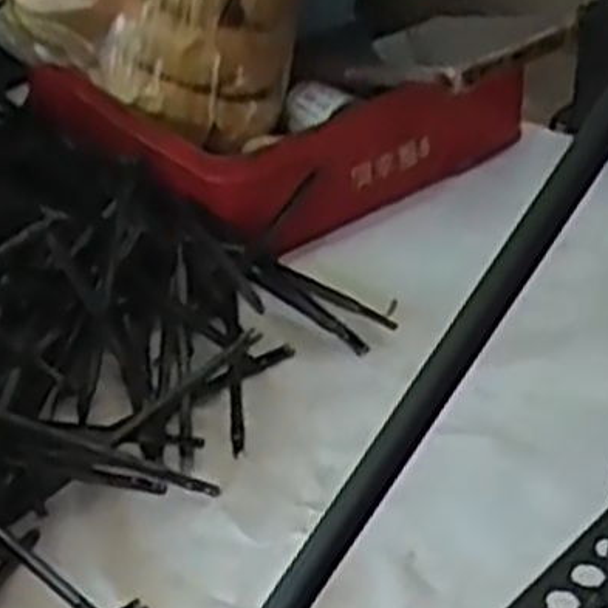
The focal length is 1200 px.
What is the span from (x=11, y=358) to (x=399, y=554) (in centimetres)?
16.3

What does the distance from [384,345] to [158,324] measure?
98mm

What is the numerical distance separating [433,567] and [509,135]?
30.8cm

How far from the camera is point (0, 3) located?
2.139 ft

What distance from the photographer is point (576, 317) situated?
53.4 cm

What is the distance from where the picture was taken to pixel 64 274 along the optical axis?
1.653 ft

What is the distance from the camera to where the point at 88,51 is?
0.627 meters

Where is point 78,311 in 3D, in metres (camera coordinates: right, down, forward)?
(-0.094, 0.003, 0.499)

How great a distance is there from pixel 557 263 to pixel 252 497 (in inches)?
7.70

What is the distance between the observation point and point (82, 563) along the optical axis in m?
0.423

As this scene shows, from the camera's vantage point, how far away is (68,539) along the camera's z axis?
432 millimetres

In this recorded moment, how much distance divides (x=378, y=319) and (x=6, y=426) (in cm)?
17.9

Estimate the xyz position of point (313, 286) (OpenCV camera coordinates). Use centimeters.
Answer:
(0.4, -0.7, 54.4)

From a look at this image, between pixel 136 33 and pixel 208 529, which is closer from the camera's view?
pixel 208 529

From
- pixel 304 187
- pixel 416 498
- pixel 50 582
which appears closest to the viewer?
pixel 50 582

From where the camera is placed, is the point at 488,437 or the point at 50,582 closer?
the point at 50,582

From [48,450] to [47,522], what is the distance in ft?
0.096

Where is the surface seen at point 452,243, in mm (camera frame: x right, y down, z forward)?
(67, -27, 574)

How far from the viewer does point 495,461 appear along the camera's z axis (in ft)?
1.526

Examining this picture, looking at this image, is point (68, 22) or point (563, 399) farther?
point (68, 22)

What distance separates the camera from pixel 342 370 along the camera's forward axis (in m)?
0.515

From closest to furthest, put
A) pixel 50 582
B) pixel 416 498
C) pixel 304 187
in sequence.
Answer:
1. pixel 50 582
2. pixel 416 498
3. pixel 304 187

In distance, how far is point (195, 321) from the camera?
0.509 metres
